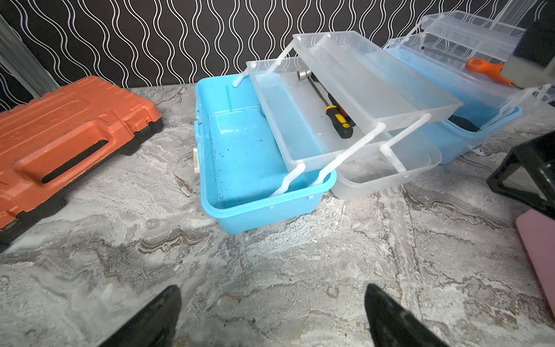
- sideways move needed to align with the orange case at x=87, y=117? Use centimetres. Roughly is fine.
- 30 centimetres to the left, more or less.
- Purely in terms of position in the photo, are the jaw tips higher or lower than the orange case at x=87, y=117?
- In the photo, the jaw tips appear lower than the orange case at x=87, y=117.
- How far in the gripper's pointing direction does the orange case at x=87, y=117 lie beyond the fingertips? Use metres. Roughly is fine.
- 0.24 metres more.
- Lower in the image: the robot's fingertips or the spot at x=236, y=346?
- In the image, the spot at x=236, y=346 appears lower than the robot's fingertips.
